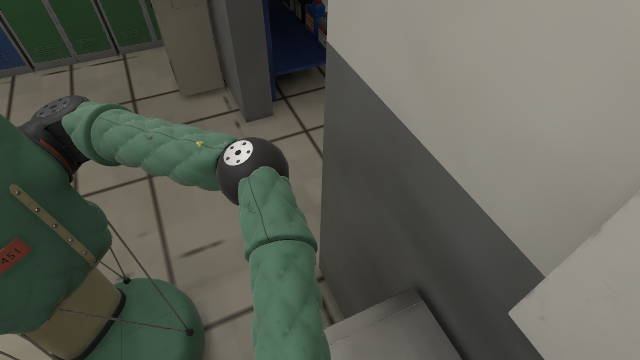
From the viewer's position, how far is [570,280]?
279 millimetres

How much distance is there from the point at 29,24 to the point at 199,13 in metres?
1.381

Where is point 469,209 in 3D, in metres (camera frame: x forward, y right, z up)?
(0.600, 0.247, -0.049)

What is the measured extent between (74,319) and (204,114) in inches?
64.70

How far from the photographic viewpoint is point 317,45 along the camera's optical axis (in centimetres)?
277.7

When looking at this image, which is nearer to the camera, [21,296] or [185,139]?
[185,139]

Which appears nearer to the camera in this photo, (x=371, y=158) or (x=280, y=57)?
(x=371, y=158)

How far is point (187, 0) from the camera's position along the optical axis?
7.304 ft

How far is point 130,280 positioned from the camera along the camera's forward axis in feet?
4.967

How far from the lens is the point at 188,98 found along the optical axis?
2684 millimetres

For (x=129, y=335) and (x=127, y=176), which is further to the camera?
(x=127, y=176)

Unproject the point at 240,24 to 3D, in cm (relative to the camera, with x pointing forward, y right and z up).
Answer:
(201.4, -44.1, 86.2)

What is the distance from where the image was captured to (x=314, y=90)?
2777 mm

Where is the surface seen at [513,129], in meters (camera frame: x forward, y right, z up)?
(0.469, 0.250, 0.065)

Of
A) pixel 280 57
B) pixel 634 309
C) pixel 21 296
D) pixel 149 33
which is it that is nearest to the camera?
pixel 634 309

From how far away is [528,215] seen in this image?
49.1cm

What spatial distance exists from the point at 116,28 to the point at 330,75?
2712 millimetres

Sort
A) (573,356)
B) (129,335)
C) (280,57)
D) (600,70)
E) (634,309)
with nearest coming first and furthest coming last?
(634,309) < (573,356) < (600,70) < (129,335) < (280,57)

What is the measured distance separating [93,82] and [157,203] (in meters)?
1.415

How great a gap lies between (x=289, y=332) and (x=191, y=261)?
61.94 inches

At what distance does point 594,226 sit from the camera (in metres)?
0.409

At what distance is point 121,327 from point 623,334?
5.141ft

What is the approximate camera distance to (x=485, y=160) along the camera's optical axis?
532mm
